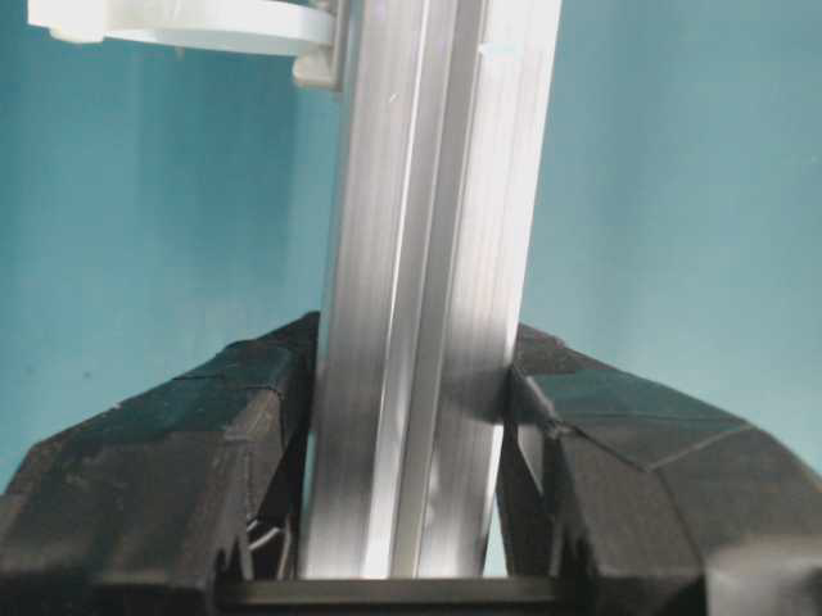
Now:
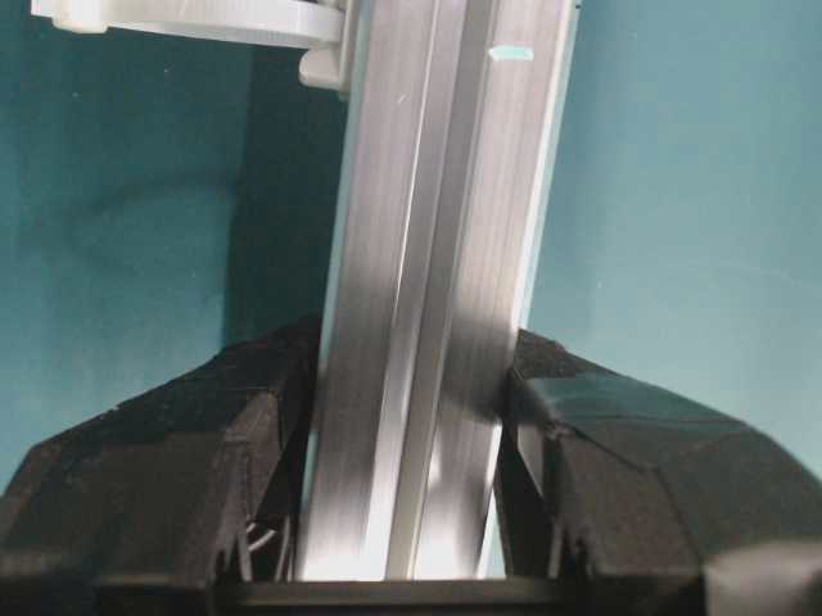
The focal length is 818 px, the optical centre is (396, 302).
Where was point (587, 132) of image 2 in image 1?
hidden
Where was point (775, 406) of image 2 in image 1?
[641, 301]
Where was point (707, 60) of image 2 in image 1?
[581, 91]
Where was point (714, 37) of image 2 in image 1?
[584, 77]
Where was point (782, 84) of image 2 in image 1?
[628, 102]
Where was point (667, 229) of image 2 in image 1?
[565, 193]
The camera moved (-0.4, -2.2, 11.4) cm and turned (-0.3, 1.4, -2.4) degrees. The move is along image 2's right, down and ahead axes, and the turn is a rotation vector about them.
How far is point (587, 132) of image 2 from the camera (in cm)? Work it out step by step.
Match in image 1: hidden, so can't triangulate
Depth ≈ 16.9 cm
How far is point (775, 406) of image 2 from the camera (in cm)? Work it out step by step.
Match in image 1: (641, 301)
Lens distortion: small
Corrected for the turn = (641, 301) rotated by (0.3, -1.4, 2.4) degrees = (619, 307)
Parallax in x = 619 - 775 = -156 px
Pixels from centre = 619 - 396 = 223 px
Depth = (focal length × move right - pixels from centre × move ahead) / parallax = (818 × (-0.4) - 223 × 11.4) / (-156) = (-327.2 - 2542.2) / (-156) = -2869.4 / (-156) = 18.4 cm
